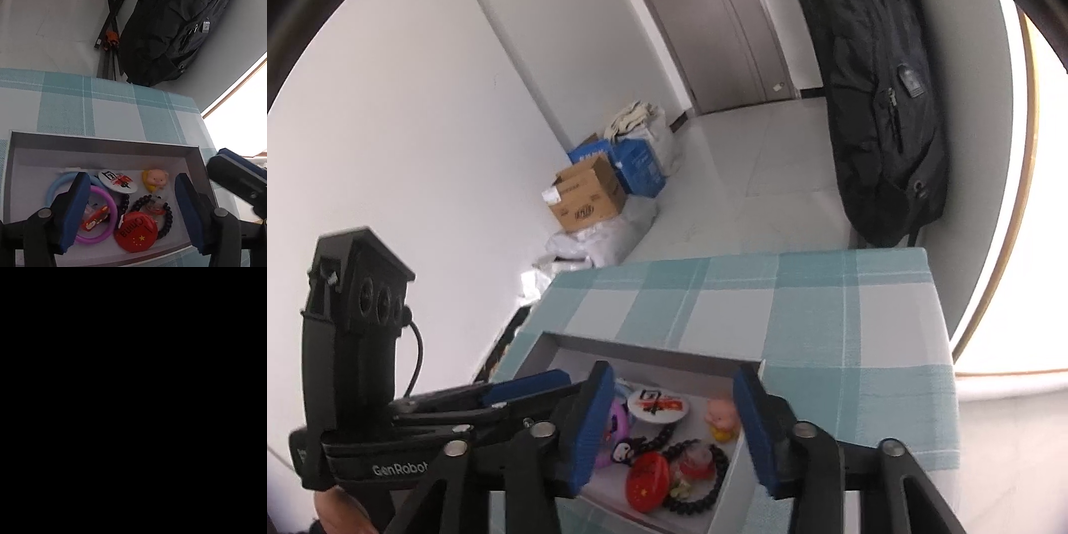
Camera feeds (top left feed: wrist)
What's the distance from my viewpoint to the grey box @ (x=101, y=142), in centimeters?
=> approximately 14.5 cm
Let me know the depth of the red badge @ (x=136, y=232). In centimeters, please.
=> approximately 15.7 cm
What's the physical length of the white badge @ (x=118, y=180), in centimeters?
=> approximately 4.1 cm
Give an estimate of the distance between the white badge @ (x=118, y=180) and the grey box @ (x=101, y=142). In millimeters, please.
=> approximately 49 mm
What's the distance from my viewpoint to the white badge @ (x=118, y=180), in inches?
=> approximately 6.8 in
